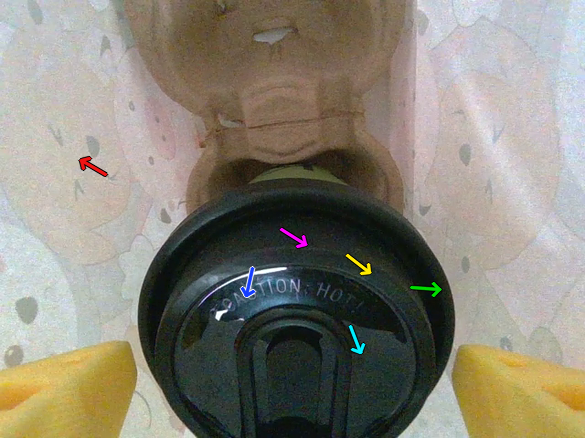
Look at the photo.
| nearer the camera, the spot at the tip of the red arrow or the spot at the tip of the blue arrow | the spot at the tip of the blue arrow |
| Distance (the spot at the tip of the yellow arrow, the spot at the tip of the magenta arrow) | 13 millimeters |
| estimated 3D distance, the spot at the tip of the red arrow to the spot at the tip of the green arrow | 107 millimeters |
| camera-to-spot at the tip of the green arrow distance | 88 millimeters |
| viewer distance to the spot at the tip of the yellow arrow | 68 millimeters |
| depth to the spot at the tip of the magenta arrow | 70 millimeters |
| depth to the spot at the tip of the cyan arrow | 73 millimeters |
